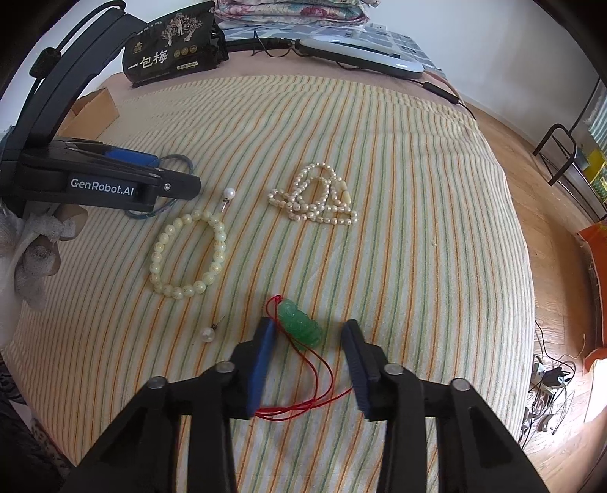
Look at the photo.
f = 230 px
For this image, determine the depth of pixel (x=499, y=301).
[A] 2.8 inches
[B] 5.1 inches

[B]

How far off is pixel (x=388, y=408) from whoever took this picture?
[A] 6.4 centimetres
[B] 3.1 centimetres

[A]

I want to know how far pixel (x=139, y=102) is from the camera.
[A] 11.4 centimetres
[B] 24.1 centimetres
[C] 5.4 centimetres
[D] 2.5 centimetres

[B]

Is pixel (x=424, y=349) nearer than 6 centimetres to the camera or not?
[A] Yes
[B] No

[B]

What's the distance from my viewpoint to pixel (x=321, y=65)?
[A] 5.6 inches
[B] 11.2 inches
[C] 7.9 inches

[B]

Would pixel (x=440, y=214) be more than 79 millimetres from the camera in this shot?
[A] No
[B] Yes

[B]

